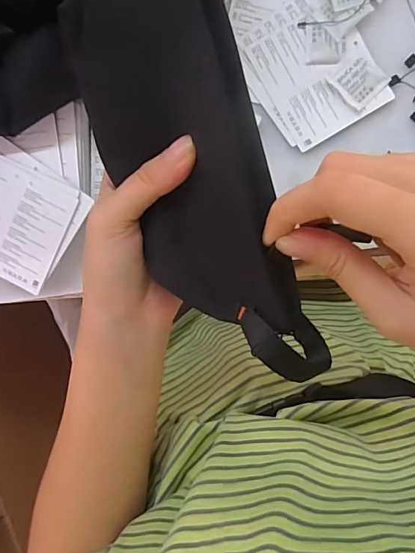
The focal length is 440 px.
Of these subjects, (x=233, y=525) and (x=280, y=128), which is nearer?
(x=233, y=525)

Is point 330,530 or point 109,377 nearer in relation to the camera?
point 330,530

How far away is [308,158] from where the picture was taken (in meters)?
0.370

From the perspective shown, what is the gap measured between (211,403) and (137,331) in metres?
0.109

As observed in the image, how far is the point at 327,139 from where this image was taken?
36.5 centimetres

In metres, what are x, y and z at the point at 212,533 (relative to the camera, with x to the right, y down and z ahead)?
(0.003, 0.130, 0.222)

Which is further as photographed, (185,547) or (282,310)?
(185,547)

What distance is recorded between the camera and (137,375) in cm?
27.2

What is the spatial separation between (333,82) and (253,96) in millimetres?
67

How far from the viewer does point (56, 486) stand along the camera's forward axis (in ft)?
0.983

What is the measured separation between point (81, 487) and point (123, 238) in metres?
0.176

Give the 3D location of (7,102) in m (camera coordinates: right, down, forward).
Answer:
(-0.149, -0.131, 0.340)

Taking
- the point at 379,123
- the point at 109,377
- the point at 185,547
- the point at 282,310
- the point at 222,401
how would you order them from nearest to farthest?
1. the point at 282,310
2. the point at 185,547
3. the point at 109,377
4. the point at 222,401
5. the point at 379,123

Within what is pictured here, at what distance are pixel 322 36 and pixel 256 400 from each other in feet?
0.975

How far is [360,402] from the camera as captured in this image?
294 millimetres

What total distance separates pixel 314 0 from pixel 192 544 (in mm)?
397

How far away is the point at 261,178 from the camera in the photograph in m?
0.192

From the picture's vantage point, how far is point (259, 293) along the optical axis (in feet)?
0.653

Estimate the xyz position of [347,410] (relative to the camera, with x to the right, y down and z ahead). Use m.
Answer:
(0.097, 0.092, 0.293)

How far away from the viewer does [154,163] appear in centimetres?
21.0

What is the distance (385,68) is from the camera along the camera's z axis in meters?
0.357

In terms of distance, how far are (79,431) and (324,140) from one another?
293mm

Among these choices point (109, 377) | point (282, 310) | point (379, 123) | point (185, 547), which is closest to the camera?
point (282, 310)
